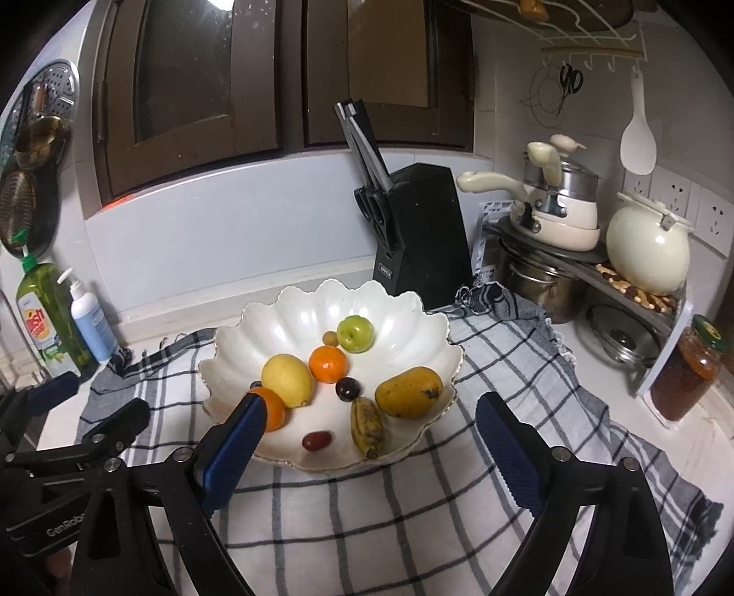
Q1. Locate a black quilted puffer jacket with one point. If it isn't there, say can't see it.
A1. can't see it

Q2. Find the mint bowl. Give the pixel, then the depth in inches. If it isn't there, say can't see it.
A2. can't see it

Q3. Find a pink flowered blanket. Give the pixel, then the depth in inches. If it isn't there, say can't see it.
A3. can't see it

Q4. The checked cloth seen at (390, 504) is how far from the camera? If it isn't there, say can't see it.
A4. ~8.3 inches

